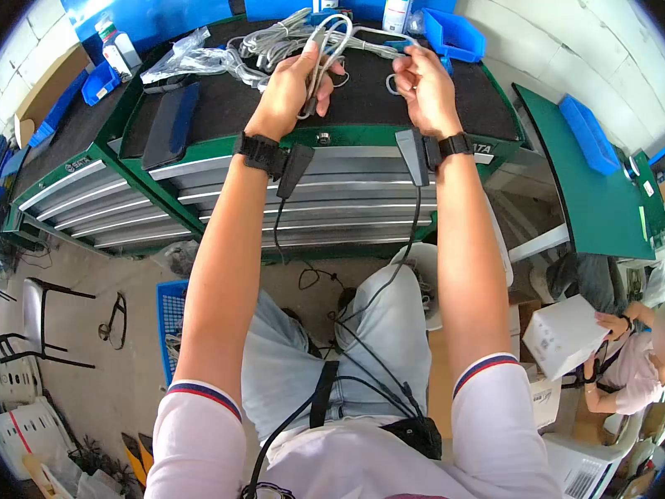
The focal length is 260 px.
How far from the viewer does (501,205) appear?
1148 millimetres

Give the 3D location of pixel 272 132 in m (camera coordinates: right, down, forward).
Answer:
(-0.066, -0.128, 0.256)

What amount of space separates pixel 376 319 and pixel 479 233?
0.35m

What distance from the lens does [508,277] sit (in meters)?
0.74

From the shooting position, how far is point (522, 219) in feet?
3.82

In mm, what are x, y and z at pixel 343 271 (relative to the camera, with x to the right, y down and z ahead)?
(44, 88, 1032)

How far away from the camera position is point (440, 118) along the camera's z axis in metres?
0.26

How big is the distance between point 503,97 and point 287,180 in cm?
44.0

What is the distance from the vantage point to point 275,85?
0.23 metres

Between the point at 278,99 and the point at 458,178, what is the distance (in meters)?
0.22

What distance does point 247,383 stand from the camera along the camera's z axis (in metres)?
0.51

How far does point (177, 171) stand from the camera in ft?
1.16

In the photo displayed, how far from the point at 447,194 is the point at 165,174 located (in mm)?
426

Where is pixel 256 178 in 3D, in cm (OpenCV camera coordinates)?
(-8.2, -7.6, 25.9)

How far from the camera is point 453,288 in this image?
27.2 centimetres

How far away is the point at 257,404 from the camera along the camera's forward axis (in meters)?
0.48

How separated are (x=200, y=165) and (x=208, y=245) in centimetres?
19.1

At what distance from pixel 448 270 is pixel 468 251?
3.4 centimetres
